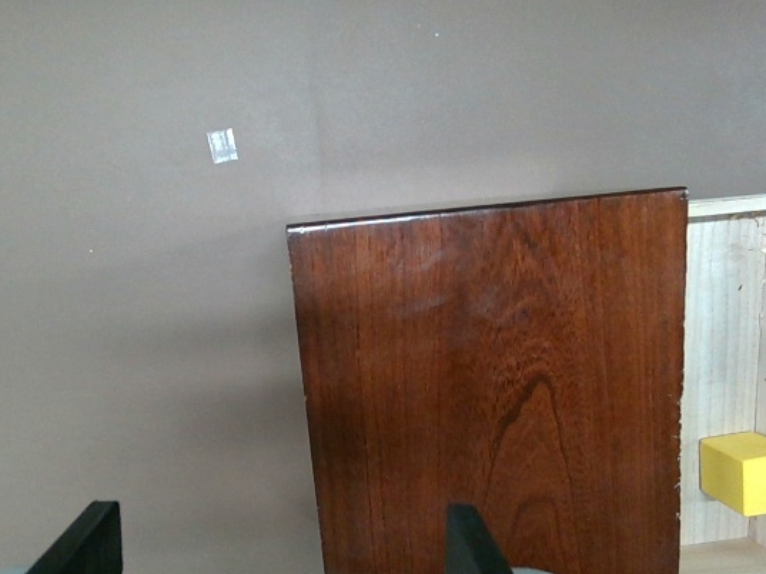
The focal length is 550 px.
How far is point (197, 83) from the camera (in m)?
0.522
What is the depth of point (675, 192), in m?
0.349
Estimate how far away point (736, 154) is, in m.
0.554
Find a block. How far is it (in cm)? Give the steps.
Location: (739, 475)
Edge pixels: (734, 433), (734, 512)
Span in pixels = 512 - 433 = 79 px
True span ≈ 6.5 cm
Distance = focal length · true span / span in pixels = 550 · 6.5 / 79 = 45.3 cm
